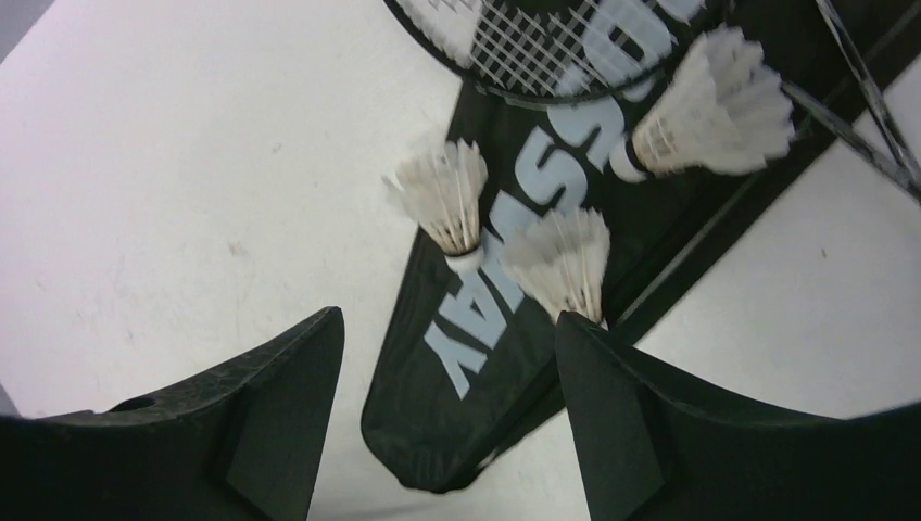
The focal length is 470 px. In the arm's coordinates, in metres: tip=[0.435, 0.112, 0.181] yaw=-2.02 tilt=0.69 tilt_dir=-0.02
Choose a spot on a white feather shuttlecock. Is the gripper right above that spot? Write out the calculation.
White feather shuttlecock: pixel (554, 257)
Going straight down, the gripper lands at: (535, 226)
Gap right in the image ≈ 0.014 m
Gap up in the image ≈ -0.015 m
Image right, in the arm's axes = (cos(yaw), sin(yaw)) = (cos(-2.02), sin(-2.02)) = (-0.434, -0.901)
Image up, in the arm's axes = (-sin(yaw), cos(yaw)) = (0.901, -0.434)
Move = gap right × image right + gap up × image up = 0.014 × (-0.434, -0.901) + (-0.015) × (0.901, -0.434) = (-0.020, -0.006) m
Target = tip + move = (0.435, 0.112) + (-0.020, -0.006) = (0.415, 0.106) m
Length of the move = √((-0.020)² + (-0.006)²) = 0.021 m
Lined up (within 0.02 m)? 0.021 ≥ 0.02, so no
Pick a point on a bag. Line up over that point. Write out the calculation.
Bag: pixel (465, 393)
Going straight down, the gripper lands at: (535, 226)
Gap right in the image ≈ -0.049 m
Gap up in the image ≈ -0.133 m
Image right, in the arm's axes = (cos(yaw), sin(yaw)) = (cos(-2.02), sin(-2.02)) = (-0.434, -0.901)
Image up, in the arm's axes = (-sin(yaw), cos(yaw)) = (0.901, -0.434)
Move = gap right × image right + gap up × image up = -0.049 × (-0.434, -0.901) + (-0.133) × (0.901, -0.434) = (-0.099, 0.102) m
Target = tip + move = (0.435, 0.112) + (-0.099, 0.102) = (0.336, 0.214) m
Length of the move = √((-0.099)² + 0.102²) = 0.142 m
Lined up before the move (within 0.02 m)? 0.142 ≥ 0.02, so no
